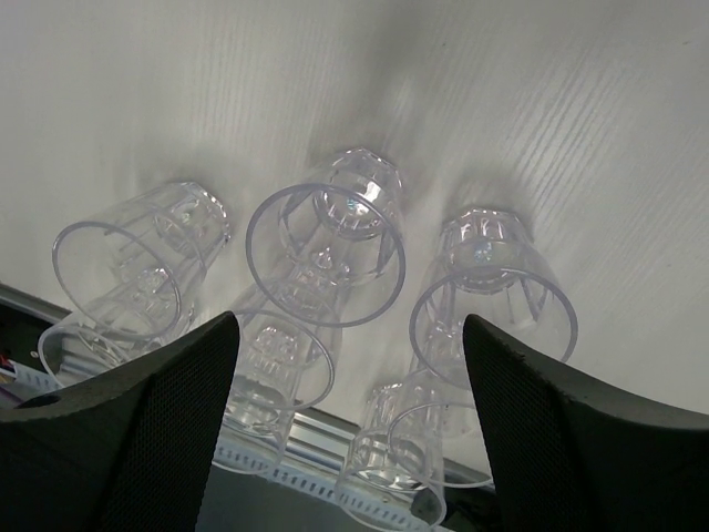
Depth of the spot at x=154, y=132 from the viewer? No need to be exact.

298 mm, roughly.

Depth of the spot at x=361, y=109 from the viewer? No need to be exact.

263 mm, roughly.

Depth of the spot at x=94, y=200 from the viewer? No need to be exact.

338 mm, roughly.

